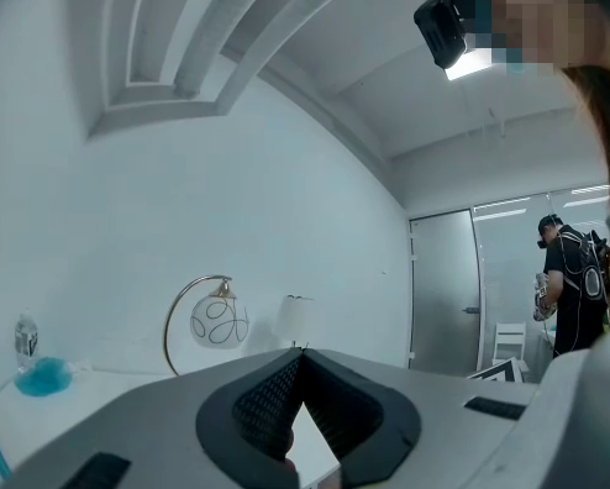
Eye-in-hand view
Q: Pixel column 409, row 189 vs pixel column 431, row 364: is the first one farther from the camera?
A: yes
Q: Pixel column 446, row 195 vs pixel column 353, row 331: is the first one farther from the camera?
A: yes
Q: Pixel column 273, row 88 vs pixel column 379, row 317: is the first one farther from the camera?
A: no
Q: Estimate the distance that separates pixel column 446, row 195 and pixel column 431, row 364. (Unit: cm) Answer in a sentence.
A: Measured in 3D, the distance from pixel column 446, row 195 to pixel column 431, row 364 is 230 centimetres.
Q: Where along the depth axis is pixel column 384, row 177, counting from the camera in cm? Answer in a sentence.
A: The camera is separated from pixel column 384, row 177 by 264 centimetres.
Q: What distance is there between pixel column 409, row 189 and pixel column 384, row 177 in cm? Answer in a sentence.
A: Pixel column 409, row 189 and pixel column 384, row 177 sit about 43 centimetres from each other.
